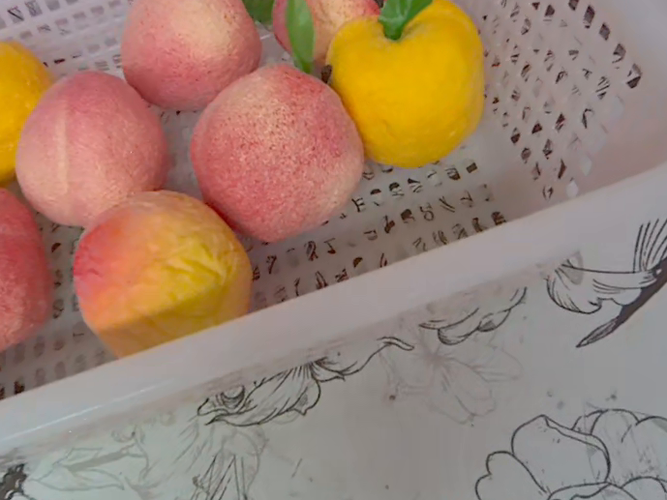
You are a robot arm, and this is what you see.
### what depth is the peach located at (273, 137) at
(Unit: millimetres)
~256mm

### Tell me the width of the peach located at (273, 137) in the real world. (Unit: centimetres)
~6.7cm

